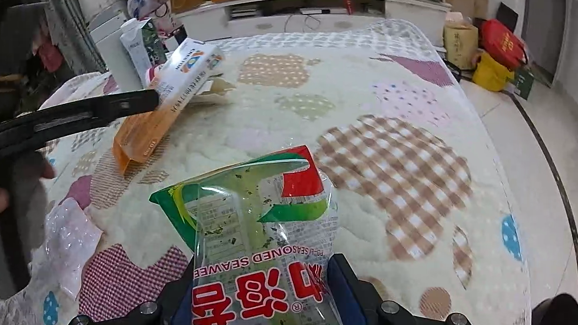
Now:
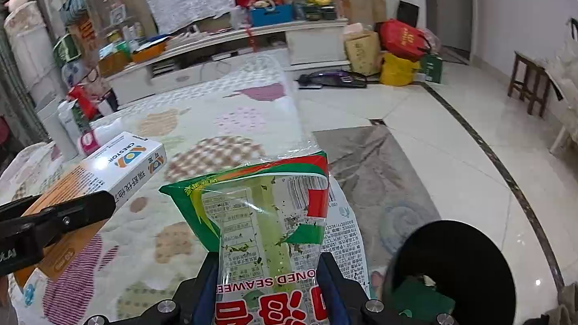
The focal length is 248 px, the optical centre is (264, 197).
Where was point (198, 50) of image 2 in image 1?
[285, 0]
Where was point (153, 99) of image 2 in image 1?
[250, 39]
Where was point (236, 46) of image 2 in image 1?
[328, 4]
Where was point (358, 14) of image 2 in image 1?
[459, 3]
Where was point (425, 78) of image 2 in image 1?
[514, 90]
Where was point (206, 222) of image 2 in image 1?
moved
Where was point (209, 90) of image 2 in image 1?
[339, 42]
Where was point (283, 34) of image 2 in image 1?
[382, 3]
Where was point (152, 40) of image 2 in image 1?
out of view
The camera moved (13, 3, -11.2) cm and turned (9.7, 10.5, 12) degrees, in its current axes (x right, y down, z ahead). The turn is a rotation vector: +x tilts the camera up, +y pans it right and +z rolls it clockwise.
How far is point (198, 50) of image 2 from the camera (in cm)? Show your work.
Same point in image 1: (285, 0)
Lens distortion: too large to triangulate
Estimated depth ≈ 160.3 cm
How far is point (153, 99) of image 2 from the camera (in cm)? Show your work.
Same point in image 1: (250, 39)
Lens distortion: too large to triangulate
Estimated depth ≈ 55.7 cm
